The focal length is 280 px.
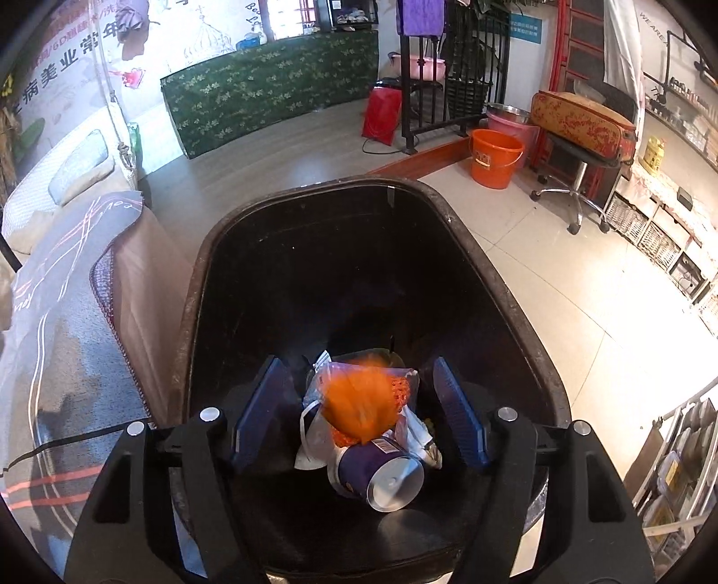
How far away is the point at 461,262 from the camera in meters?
0.179

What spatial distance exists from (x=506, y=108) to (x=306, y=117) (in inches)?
58.07

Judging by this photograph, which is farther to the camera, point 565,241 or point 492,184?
point 492,184

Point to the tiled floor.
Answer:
(584,291)

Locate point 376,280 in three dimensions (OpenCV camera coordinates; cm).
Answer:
(1.7, -1.4, 31.8)

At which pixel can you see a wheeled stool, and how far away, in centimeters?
[578,179], 100.0 centimeters

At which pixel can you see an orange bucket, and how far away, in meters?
(495, 157), 1.114 meters

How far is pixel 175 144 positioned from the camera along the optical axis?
1732 mm

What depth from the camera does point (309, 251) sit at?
0.281 m

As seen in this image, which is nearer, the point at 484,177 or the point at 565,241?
the point at 565,241

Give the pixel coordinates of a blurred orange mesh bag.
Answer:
[364,400]

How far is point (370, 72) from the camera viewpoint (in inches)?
77.69

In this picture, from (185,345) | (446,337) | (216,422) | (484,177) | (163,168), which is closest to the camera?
(216,422)

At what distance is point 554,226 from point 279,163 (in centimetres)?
142.4

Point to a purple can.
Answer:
(382,471)

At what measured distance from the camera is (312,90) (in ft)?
5.966

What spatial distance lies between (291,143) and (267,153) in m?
0.166

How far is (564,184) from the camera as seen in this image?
116.3 cm

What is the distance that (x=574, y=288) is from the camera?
83.2 centimetres

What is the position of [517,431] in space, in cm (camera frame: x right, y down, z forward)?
(4.4, 3.9, 6.1)

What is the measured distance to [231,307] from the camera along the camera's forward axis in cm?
21.7

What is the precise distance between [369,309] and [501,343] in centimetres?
23.2
